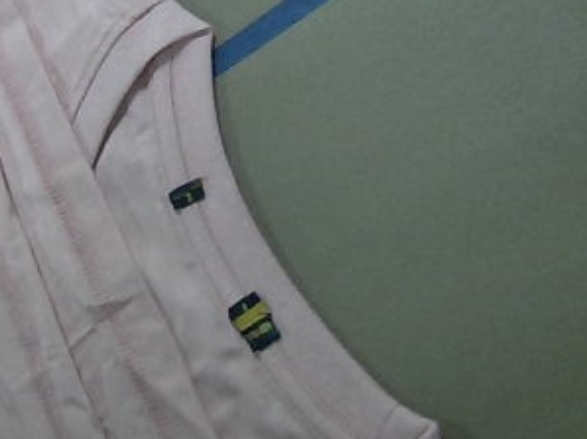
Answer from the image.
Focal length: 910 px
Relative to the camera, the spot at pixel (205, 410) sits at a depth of 284 millimeters.
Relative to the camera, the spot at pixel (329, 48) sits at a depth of 297 millimeters.
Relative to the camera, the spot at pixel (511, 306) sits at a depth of 263 millimeters.
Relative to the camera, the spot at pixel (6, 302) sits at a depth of 315 millimeters.
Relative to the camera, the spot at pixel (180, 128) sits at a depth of 308 millimeters.
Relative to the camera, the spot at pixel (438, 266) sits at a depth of 271 millimeters.
